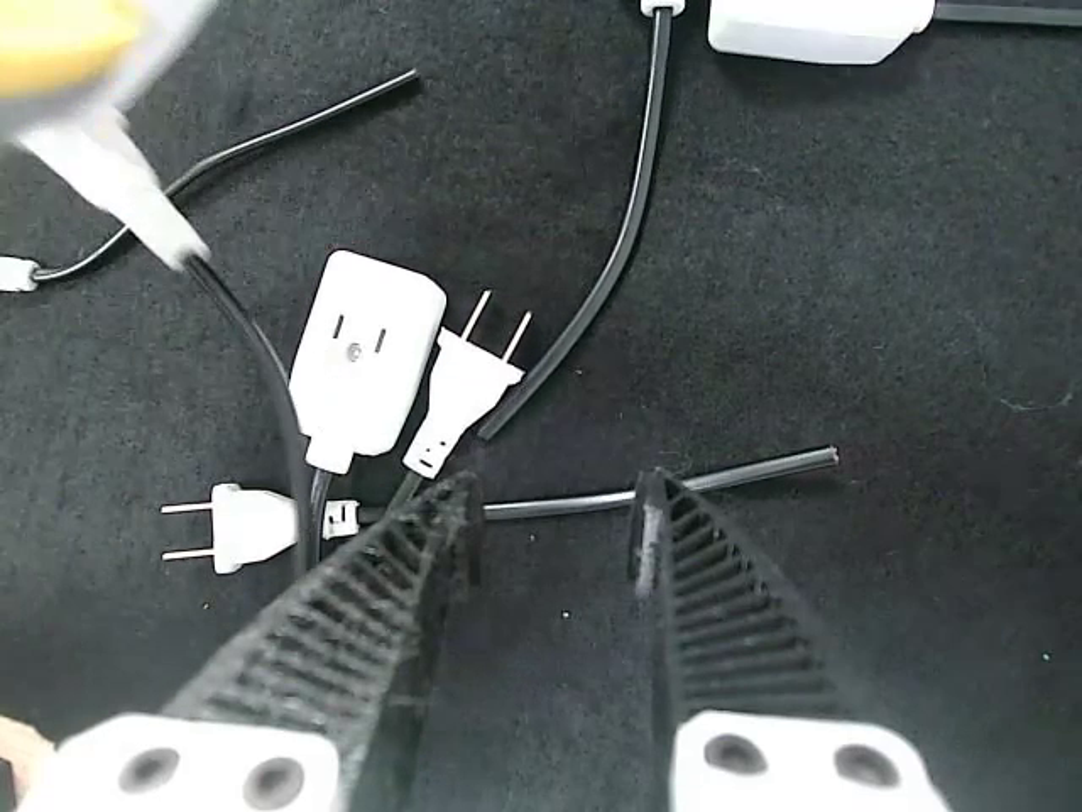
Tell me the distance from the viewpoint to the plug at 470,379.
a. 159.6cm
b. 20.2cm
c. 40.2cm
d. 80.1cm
b

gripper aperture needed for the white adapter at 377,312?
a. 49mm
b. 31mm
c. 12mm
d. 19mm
b

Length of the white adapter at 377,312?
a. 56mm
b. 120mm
a

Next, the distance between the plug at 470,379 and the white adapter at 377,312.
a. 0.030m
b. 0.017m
a

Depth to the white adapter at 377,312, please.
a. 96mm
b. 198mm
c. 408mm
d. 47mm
b

